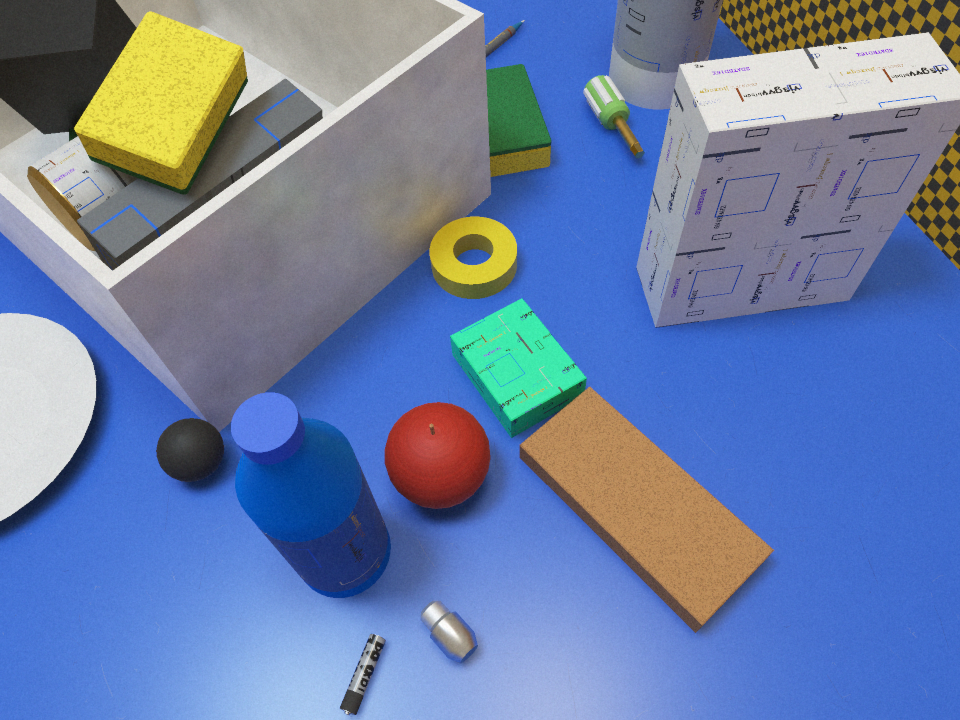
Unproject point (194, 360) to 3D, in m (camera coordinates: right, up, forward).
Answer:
(-0.181, 0.000, 0.479)

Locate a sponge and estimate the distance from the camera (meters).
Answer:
(164, 103), 0.512 meters

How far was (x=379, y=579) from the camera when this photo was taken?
0.481 metres

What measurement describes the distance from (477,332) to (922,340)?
328 mm

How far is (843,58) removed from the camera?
0.438 m

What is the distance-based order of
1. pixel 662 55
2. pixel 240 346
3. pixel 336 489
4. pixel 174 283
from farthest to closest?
pixel 662 55, pixel 240 346, pixel 174 283, pixel 336 489

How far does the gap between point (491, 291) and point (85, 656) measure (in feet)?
1.202

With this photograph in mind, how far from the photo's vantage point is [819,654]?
44.6cm

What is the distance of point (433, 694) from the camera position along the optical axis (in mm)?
443

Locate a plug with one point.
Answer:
[449,631]

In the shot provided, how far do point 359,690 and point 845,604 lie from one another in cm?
29.6

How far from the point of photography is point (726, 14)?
0.919 m

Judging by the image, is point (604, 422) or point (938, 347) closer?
point (604, 422)

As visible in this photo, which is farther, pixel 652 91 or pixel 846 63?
pixel 652 91

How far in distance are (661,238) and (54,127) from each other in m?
0.525

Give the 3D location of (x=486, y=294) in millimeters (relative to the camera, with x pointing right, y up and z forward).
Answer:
(5, 51, 591)

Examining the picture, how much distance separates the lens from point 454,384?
55.4cm

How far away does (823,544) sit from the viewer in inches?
18.92

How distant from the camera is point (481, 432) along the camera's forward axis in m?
0.480
